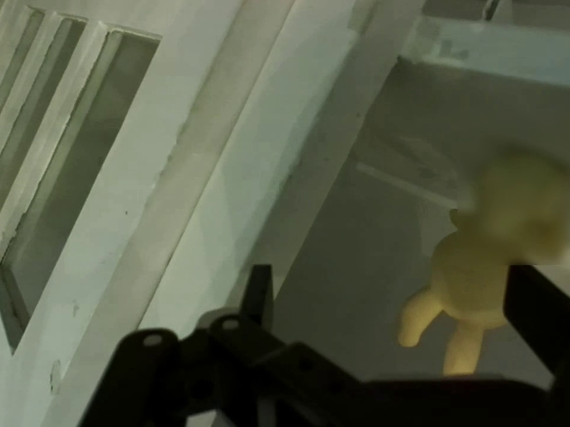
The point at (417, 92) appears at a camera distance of 20.6 centimeters.
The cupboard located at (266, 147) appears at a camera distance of 18.0 centimeters.
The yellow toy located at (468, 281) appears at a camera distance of 21.9 centimeters.
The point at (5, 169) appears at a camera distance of 39.8 centimeters.
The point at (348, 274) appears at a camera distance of 57.1 centimeters.
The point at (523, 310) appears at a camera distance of 14.3 centimeters.
